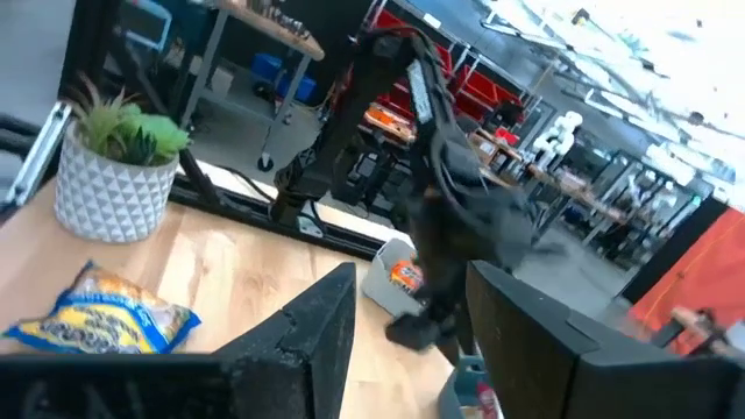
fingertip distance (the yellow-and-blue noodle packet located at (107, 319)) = 15.2 in.
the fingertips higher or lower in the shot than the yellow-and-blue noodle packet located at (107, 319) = Higher.
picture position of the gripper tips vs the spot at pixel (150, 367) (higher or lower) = Higher.
